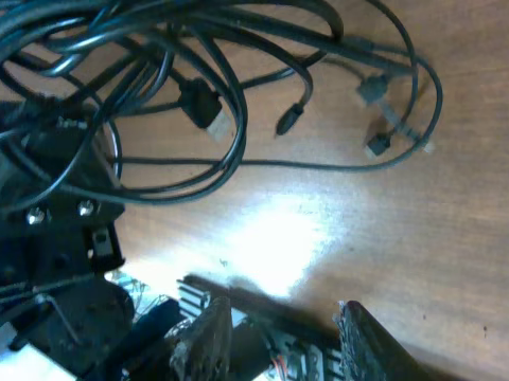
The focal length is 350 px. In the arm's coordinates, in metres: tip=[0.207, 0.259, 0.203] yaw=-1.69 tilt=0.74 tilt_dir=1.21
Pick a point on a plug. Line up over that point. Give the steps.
Plug: at (288, 120)
Spot straight below the gripper: (486, 181)
Gap right in the image ≈ -0.188 m
Gap up in the image ≈ 0.035 m
Image right, in the arm's axes = (cos(yaw), sin(yaw)) = (cos(-1.69), sin(-1.69)) = (-0.119, -0.993)
Image up, in the arm's axes = (-sin(yaw), cos(yaw)) = (0.993, -0.119)
Move = gap right × image right + gap up × image up = -0.188 × (-0.119, -0.993) + 0.035 × (0.993, -0.119) = (0.057, 0.183) m
New position = tip + move = (0.207, 0.259) + (0.057, 0.183) = (0.264, 0.442) m
Length of the move = √(0.057² + 0.183²) = 0.192 m
Lined up already (within 0.02 m)? 0.192 ≥ 0.02, so no
